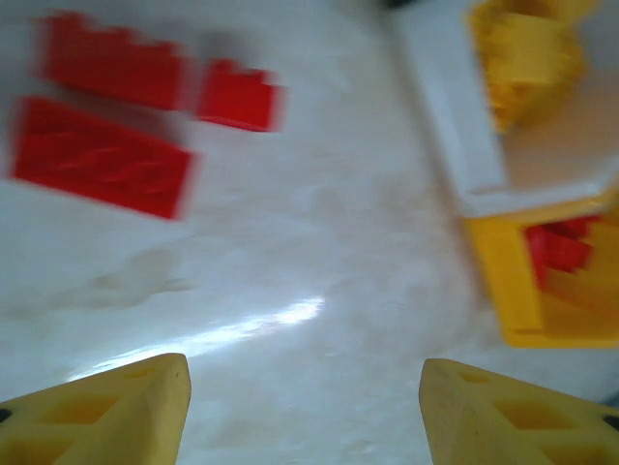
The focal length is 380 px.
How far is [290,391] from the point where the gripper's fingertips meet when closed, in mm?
164

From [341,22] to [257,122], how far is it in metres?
0.082

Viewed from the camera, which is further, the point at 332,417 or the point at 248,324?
the point at 332,417

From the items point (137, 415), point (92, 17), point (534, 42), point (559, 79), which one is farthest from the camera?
point (559, 79)

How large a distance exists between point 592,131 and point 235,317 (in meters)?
0.232

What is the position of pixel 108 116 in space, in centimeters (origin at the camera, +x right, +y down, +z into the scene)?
(-8.4, -5.1, 16.3)

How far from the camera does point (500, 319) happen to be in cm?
27.0

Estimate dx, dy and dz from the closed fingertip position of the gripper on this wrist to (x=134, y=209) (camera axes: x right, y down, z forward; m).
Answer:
(-0.071, -0.045, 0.064)

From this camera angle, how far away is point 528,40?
19.6 centimetres

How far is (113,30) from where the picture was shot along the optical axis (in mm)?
132

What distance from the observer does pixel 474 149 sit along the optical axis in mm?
204

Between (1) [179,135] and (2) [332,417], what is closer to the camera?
(1) [179,135]

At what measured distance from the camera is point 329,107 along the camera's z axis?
20.6cm

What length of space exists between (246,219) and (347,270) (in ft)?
0.245

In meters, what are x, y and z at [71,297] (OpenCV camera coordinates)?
(-0.109, 0.029, 0.176)

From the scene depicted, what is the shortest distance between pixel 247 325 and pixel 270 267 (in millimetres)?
36

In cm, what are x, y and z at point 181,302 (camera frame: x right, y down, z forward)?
(-6.4, 3.5, 19.9)

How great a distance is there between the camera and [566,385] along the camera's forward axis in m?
0.389

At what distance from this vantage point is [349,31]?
0.654ft

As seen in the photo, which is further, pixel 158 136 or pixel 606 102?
pixel 606 102

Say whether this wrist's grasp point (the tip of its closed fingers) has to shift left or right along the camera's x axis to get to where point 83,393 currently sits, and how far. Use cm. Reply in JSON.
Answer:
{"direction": "left", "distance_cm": 4.2}

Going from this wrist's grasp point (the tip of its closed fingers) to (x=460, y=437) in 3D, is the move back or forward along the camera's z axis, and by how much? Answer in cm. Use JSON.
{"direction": "back", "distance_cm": 2.1}

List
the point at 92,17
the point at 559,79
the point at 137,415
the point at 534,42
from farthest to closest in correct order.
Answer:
the point at 559,79, the point at 534,42, the point at 92,17, the point at 137,415

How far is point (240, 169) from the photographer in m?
0.194

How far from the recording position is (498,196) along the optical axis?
0.212m

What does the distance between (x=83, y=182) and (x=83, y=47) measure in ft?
0.159

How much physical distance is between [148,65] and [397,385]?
0.260m
